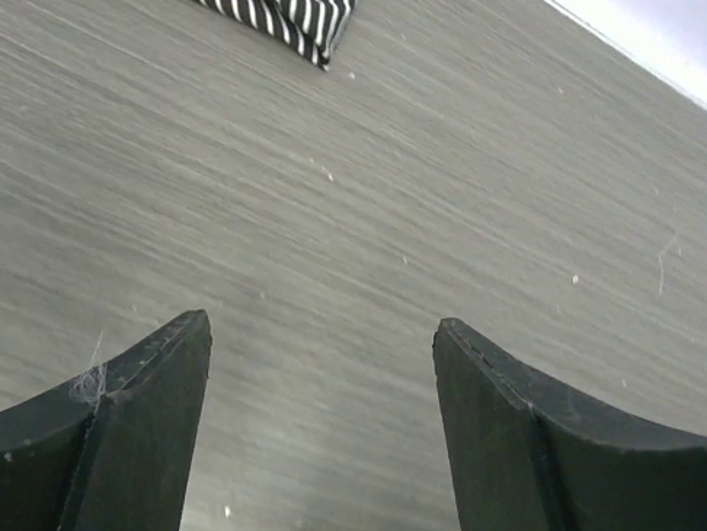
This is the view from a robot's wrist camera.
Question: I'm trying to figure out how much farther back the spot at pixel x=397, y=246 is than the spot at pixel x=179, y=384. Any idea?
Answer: By about 8.7 inches.

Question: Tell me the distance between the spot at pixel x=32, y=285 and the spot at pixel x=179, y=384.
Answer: 6.9 inches

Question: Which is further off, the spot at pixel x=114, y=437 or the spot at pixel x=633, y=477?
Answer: The spot at pixel x=114, y=437 is farther.

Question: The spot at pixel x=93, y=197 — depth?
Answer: About 10.8 inches from the camera.

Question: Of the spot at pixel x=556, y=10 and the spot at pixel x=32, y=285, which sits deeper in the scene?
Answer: The farther one is the spot at pixel x=556, y=10.

